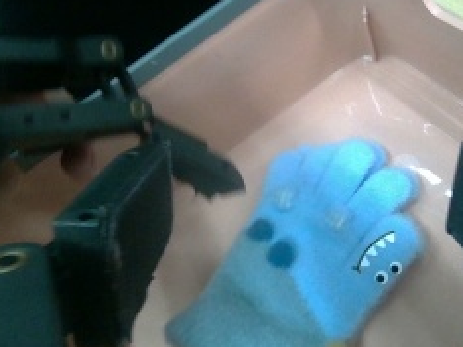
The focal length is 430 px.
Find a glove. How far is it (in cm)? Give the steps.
Pixel: (316, 261)
Opposite edges: (249, 226), (368, 318)
Span in the image = sqrt((368 - 249)^2 + (318 - 226)^2) = 150 px
Actual span ≈ 6.8 cm
Depth = focal length * actual span / span in the image = 430 * 6.8 / 150 = 19.5 cm
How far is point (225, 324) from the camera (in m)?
0.18
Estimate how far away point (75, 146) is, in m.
0.14
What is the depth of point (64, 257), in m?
0.07
